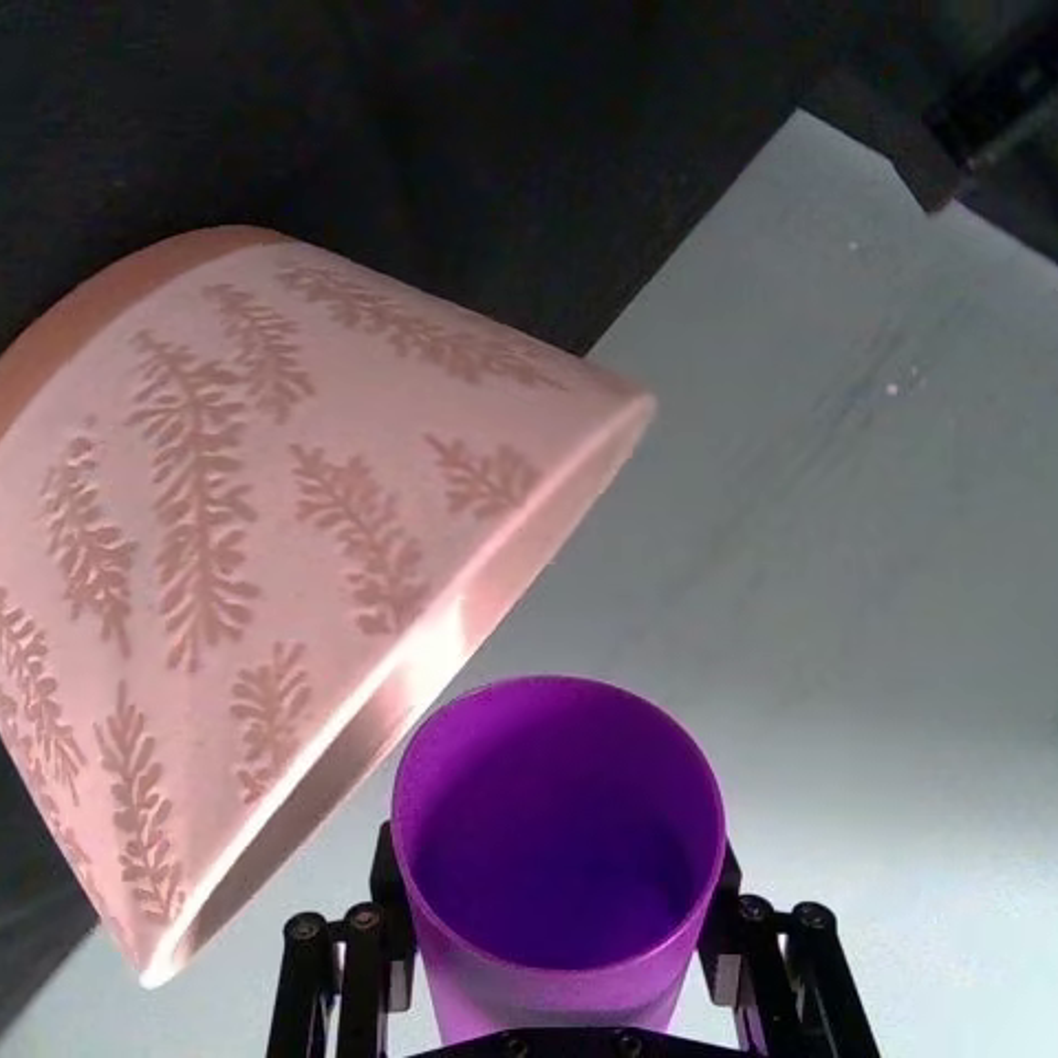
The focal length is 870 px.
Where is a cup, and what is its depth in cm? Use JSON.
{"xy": [558, 816], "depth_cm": 16.4}
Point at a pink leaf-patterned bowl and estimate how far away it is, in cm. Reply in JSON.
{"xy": [234, 508], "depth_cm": 11.5}
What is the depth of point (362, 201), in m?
0.189
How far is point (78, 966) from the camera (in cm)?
76.7
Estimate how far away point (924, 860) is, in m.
0.738
